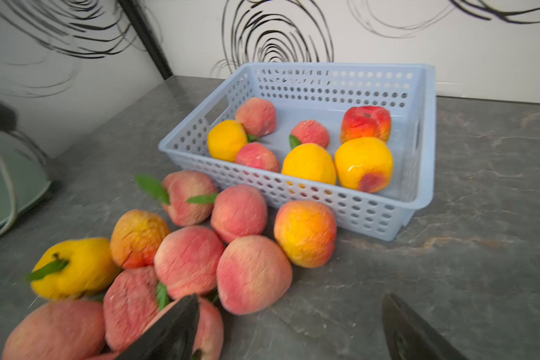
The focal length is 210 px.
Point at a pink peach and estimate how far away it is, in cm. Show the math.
Pixel: (253, 274)
Edges: (217, 282), (290, 263)
Size in the image = sqrt((290 - 217)^2 + (282 - 263)^2) = 75 px
Actual size: about 6.9 cm
Depth = focal length * actual size / size in the image = 210 * 6.9 / 75 = 19.3 cm
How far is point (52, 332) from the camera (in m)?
0.18
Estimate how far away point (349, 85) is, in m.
0.37
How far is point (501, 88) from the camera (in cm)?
38.0
